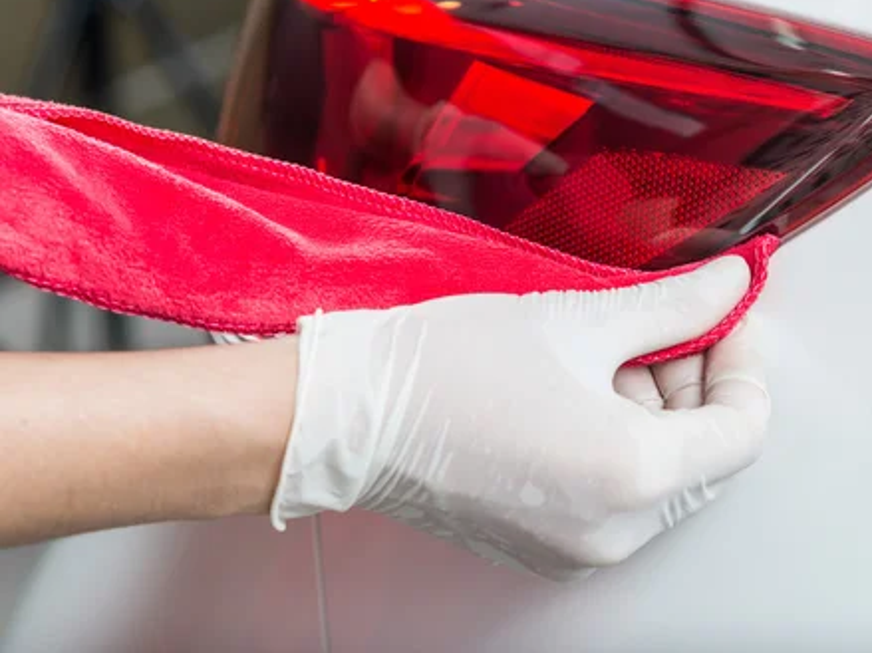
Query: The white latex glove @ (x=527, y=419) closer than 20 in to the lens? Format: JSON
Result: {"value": false}
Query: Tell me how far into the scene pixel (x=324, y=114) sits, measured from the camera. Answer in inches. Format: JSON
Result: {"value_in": 25.2}
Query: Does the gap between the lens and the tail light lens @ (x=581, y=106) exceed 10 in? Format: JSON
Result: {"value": true}
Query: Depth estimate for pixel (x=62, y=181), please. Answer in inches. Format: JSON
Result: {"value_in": 22.8}
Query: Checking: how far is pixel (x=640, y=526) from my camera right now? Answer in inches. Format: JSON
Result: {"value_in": 23.6}
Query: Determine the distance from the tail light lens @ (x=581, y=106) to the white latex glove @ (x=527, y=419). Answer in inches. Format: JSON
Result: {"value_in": 4.3}
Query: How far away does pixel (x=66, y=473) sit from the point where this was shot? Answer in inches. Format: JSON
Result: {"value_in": 22.5}
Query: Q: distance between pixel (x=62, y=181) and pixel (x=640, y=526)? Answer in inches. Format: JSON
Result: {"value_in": 8.7}
